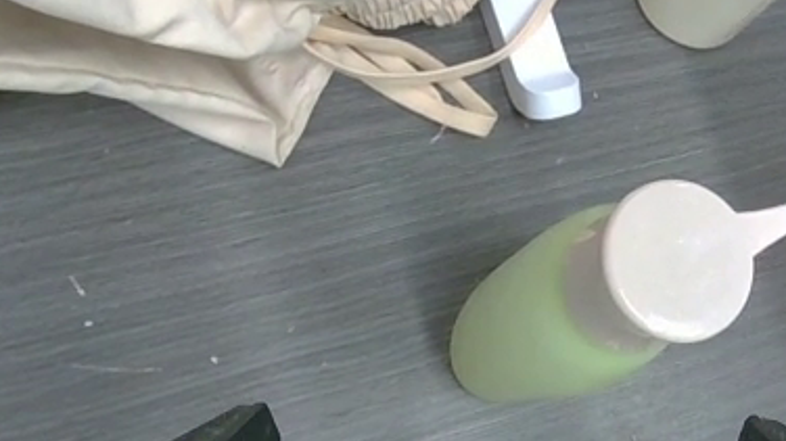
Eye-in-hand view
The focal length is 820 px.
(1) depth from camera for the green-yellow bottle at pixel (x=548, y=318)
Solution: 279 mm
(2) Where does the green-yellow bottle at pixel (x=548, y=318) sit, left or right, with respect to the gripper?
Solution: right
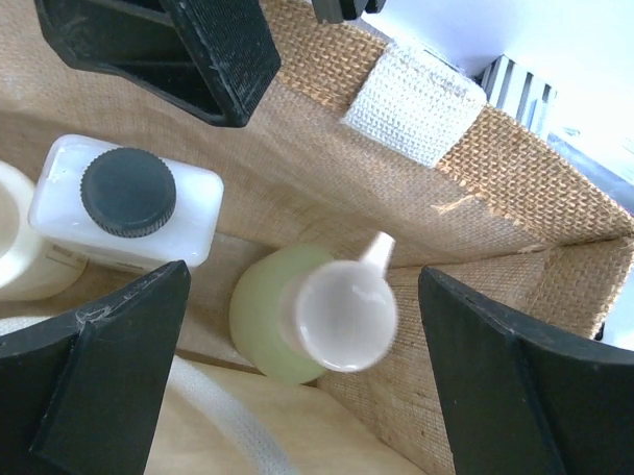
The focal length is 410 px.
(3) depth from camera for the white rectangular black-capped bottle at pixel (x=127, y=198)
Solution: 157 mm
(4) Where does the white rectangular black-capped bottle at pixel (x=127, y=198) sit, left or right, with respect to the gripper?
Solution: left
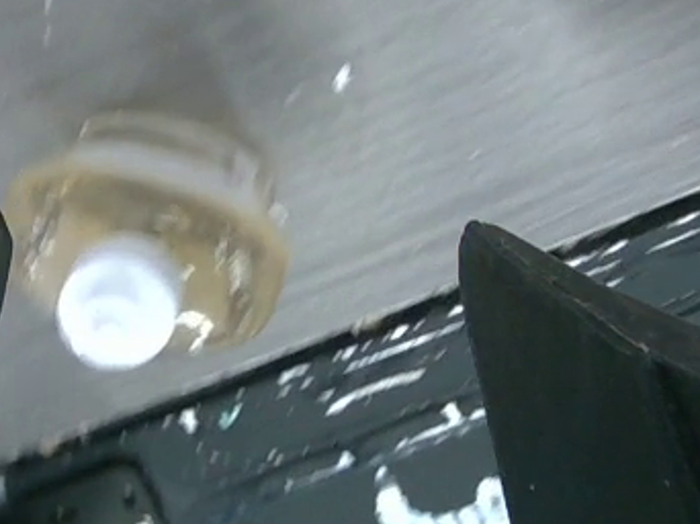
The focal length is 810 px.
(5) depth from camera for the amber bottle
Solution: 201 mm
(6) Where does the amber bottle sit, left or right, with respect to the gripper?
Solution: left
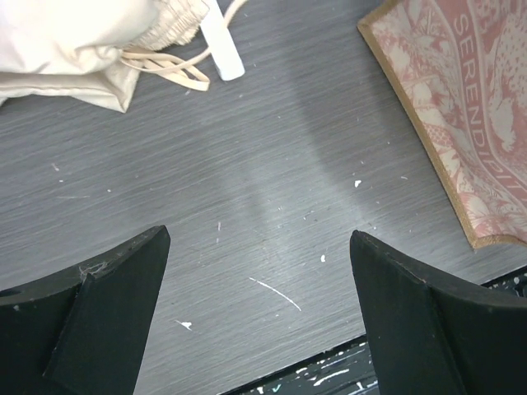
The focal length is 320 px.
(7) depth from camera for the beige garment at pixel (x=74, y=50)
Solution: 295 mm
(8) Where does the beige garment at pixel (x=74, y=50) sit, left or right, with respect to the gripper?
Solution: left
